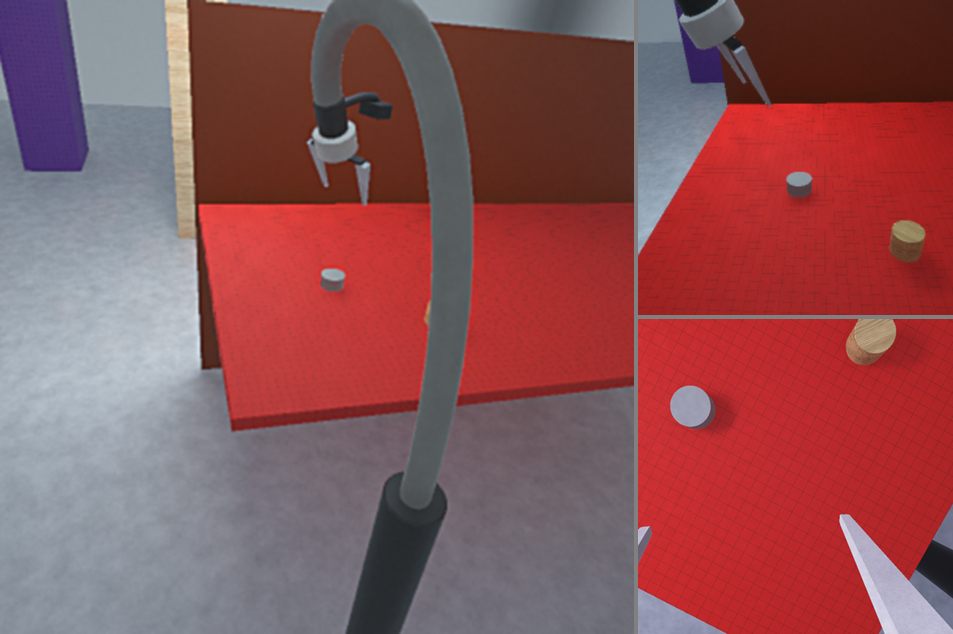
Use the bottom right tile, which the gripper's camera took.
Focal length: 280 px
1. What is the distance between the camera and the cylinder @ <692, 407>? Reply in plain English.
Around 36.5 centimeters.
2. The cylinder @ <692, 407> is how far from pixel <740, 329>? Reply in plain English.
Looks like 13.3 centimeters.
3. Which is at a greater distance from the camera, pixel <938, 546> or pixel <824, 359>? Reply in plain English.
The more distant is pixel <938, 546>.
4. How far away from the viewer does pixel <740, 329> sit? Reply in plain English.
Estimated at 39.3 centimeters.
5. Estimate the camera's range to pixel <794, 508>. Reply in plain English.
41.2 centimeters.
6. If I'm looking through this camera, how far away is pixel <908, 486>? Reply in plain English.
42.1 centimeters or so.
7. Quick one: depth of pixel <819, 606>? Reply in plain English.
Looks like 42.2 centimeters.
